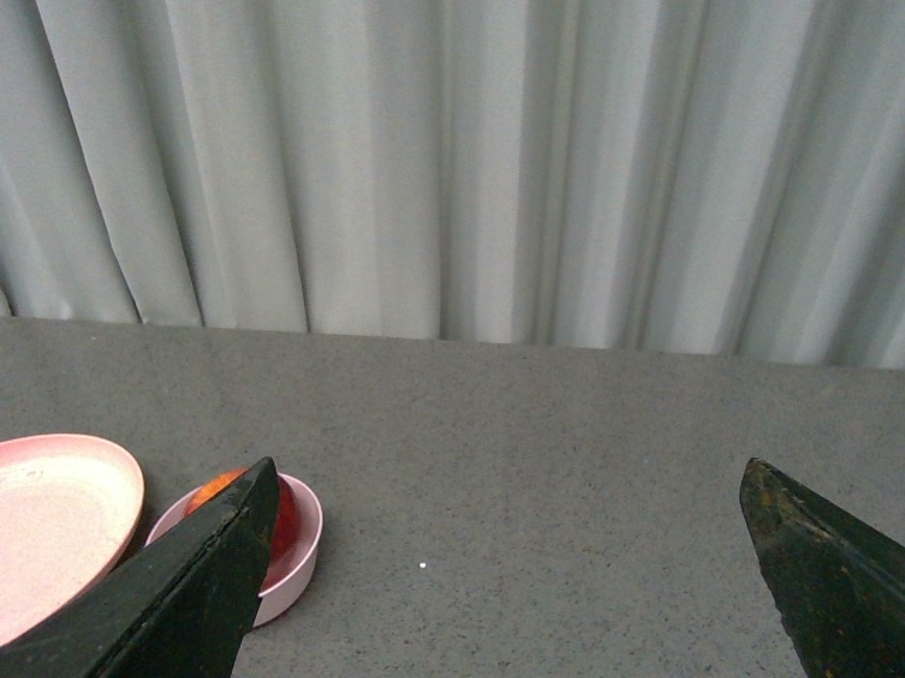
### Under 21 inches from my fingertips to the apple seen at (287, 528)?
Yep.

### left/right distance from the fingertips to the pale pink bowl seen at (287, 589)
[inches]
I'd say 4.7 inches left.

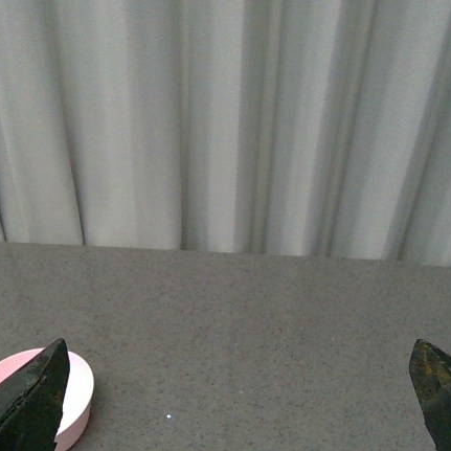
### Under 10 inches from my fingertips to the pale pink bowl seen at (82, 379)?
Nope.

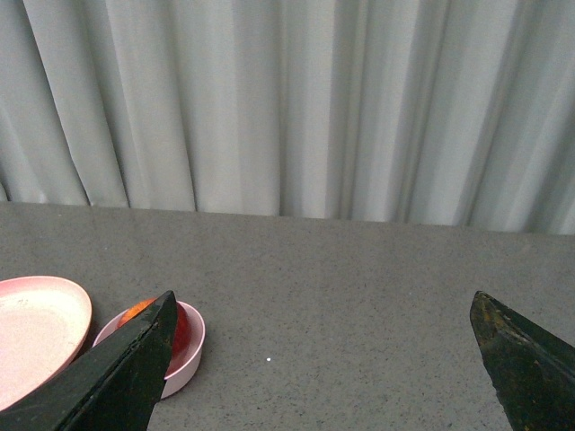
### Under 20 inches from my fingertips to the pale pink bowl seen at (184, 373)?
Yep.

